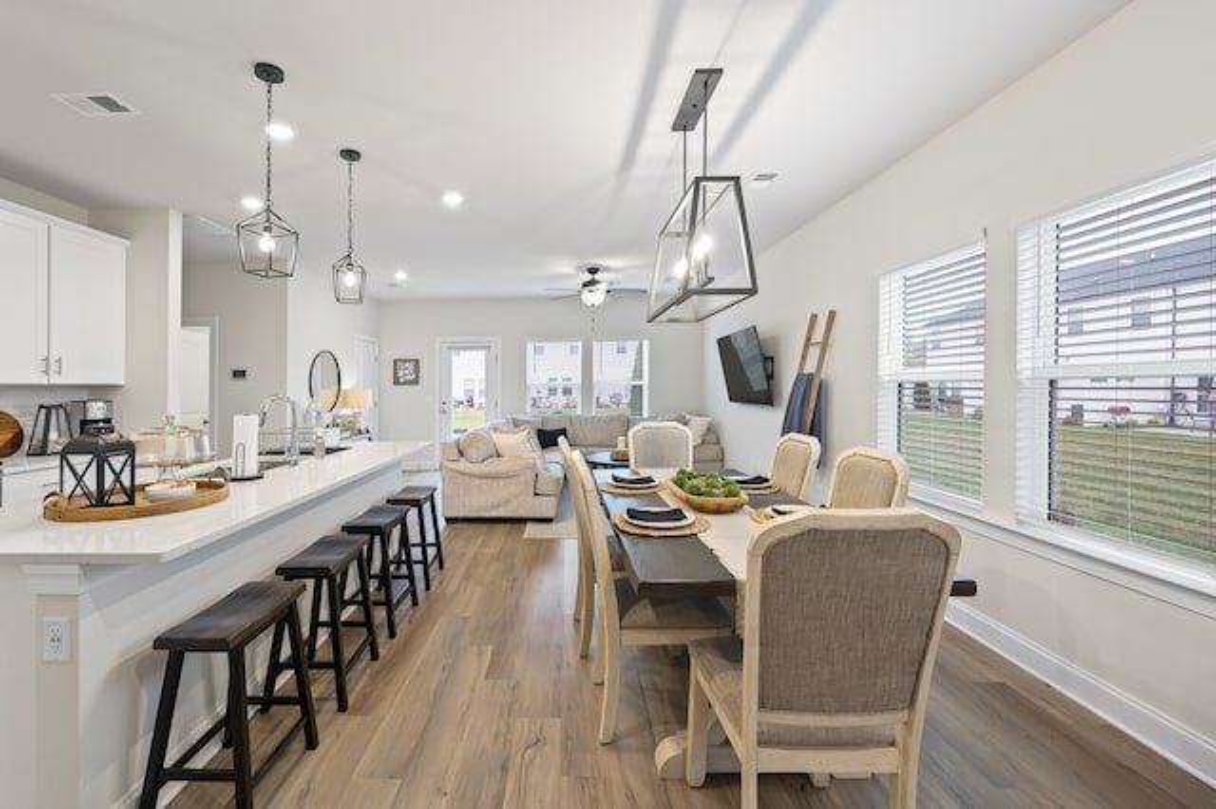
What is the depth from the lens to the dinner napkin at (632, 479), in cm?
321.9
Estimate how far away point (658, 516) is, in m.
2.201
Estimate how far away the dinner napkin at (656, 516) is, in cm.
231.4
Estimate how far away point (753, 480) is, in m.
3.223
